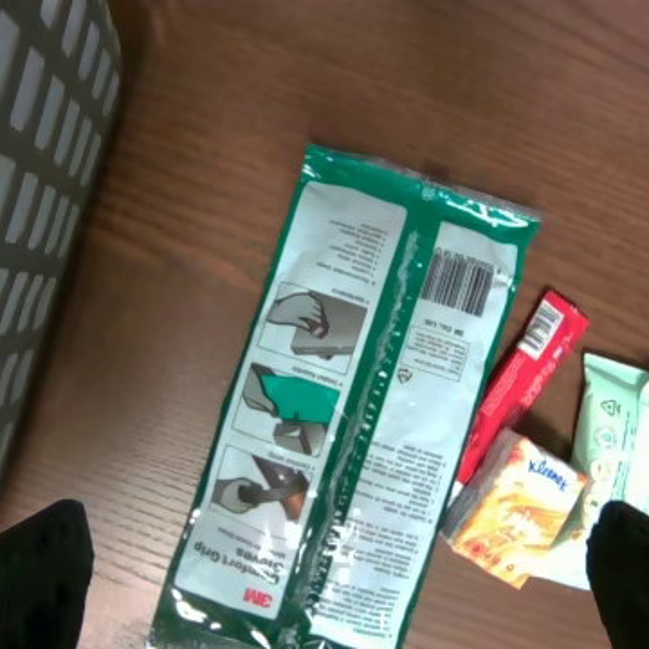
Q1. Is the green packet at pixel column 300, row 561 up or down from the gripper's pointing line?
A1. Down

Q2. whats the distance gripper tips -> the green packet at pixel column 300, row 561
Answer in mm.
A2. Approximately 244 mm

